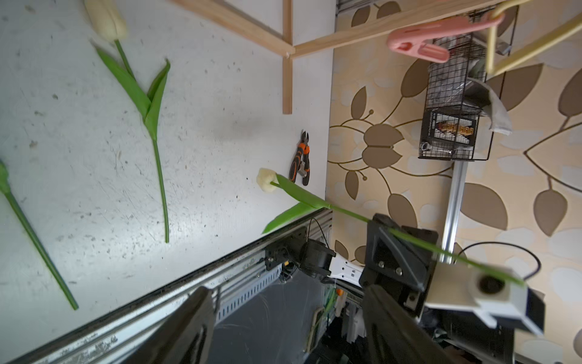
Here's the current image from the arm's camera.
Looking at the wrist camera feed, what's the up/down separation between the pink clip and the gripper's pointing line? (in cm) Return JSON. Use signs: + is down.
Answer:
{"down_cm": -11.3}
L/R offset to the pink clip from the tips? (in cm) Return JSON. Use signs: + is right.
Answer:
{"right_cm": 10.7}
